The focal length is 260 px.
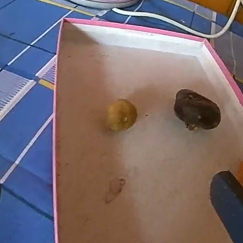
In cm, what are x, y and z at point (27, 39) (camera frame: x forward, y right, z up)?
(28.2, -11.3, 9.7)

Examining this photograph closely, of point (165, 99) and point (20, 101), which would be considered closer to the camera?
point (20, 101)

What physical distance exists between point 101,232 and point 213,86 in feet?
0.70

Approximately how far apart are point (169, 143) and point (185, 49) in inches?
5.94

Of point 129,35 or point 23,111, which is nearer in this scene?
point 23,111

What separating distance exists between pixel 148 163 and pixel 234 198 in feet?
0.39

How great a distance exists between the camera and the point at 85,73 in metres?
0.26

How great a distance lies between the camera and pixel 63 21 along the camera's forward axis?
0.27 metres

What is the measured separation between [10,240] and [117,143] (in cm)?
11.3

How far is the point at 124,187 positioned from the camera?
18.9 cm

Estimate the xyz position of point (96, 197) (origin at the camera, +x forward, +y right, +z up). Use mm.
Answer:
(178, -17, -54)

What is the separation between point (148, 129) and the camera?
230 mm

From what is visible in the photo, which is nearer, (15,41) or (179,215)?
(179,215)

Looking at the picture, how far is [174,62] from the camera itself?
30.9cm

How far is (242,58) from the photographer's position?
1.243 feet

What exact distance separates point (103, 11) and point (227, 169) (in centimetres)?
28.0

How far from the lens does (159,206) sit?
0.18 metres

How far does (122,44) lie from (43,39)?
0.10 metres

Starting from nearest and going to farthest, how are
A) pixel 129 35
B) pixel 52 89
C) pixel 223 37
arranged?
1. pixel 52 89
2. pixel 129 35
3. pixel 223 37

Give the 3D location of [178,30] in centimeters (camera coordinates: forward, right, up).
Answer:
(37.0, 8.8, 13.7)

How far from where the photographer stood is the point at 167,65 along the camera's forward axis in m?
0.30

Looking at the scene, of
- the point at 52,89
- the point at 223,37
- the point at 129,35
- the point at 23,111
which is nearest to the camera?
the point at 23,111

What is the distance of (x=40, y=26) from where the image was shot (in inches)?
12.00
